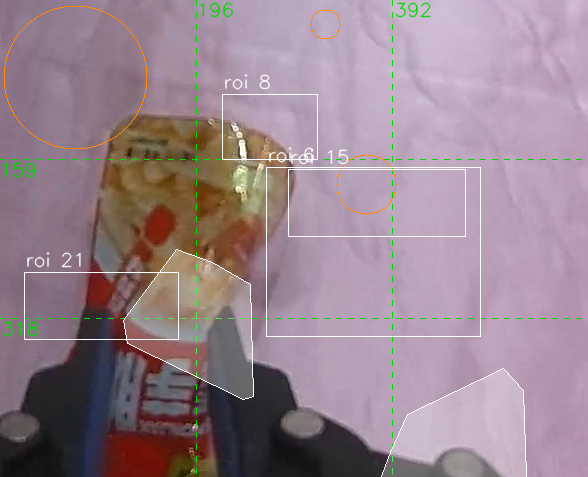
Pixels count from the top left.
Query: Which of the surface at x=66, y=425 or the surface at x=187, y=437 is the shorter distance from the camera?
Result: the surface at x=66, y=425
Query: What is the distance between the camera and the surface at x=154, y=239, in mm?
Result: 116 millimeters
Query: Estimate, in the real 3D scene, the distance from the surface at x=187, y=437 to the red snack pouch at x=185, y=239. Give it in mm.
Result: 45 millimeters
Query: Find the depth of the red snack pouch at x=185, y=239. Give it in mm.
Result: 115 millimeters
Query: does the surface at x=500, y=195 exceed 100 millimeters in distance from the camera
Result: yes
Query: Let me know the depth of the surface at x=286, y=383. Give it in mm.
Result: 97 millimeters
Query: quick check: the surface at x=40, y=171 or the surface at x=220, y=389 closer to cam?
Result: the surface at x=220, y=389
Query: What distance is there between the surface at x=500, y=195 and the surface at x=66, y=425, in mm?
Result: 152 millimeters
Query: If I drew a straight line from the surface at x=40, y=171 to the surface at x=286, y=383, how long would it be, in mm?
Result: 110 millimeters
